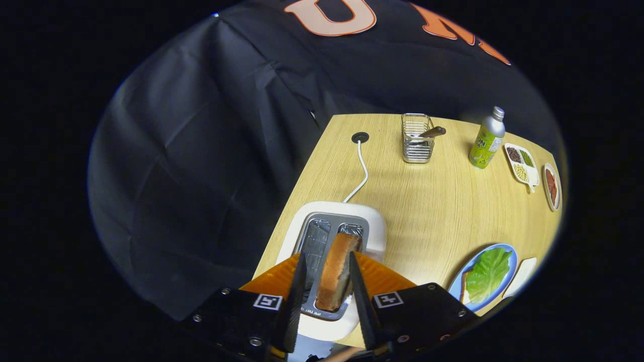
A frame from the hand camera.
> I'm wondering how far the point at (x=323, y=118) is from the point at (x=272, y=94). I need it in cm. Just the number.
32.0
> By what amount is the point at (x=272, y=94) deeper than the point at (x=275, y=273)? I need it in cm. Just the number.
50.8
> Estimate depth: the point at (x=392, y=227). I need it in cm. Just the number.
31.5
> The point at (x=321, y=141) nearer to the lens than the bread slice at (x=338, y=274)?
no
> Calculate the distance from the bread slice at (x=338, y=274) to the point at (x=275, y=273). I need it in cm. Just the number.
4.9
> Given the point at (x=273, y=273) and the point at (x=323, y=118), return the one farther from the camera.
point at (x=323, y=118)
> The point at (x=336, y=206): more than 10 cm from the lens or not?
yes
> I want to know how far the point at (x=321, y=141) is from the point at (x=336, y=206). I need it in cm. Just the number.
41.0
